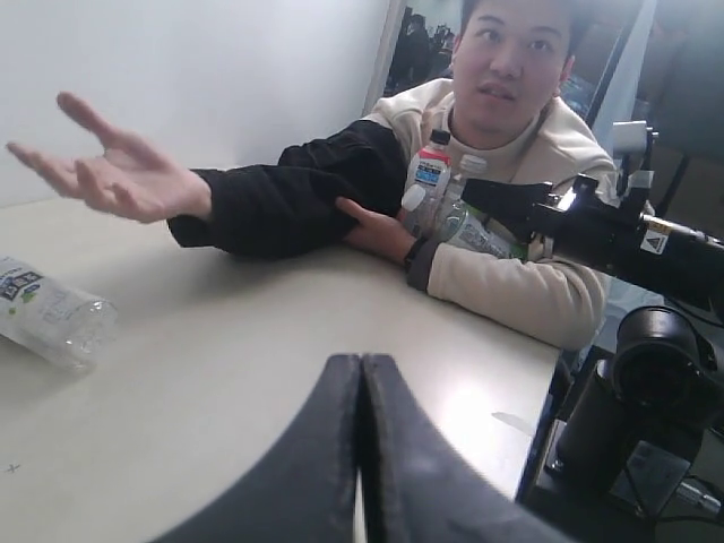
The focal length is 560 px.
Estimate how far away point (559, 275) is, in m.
0.754
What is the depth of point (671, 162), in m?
3.495
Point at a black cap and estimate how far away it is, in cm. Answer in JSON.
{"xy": [441, 136], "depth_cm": 89.0}
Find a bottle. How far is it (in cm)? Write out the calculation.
Pixel: (61, 322)
Edge pixels: (31, 349), (60, 285)
Size in pixels = √((60 − 31)² + (349 − 285)²) = 70 px
Actual size ≈ 5.7 cm
Depth = focal length × actual size / size in pixels = 560 × 5.7 / 70 = 45.6 cm
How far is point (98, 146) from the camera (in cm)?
82.4
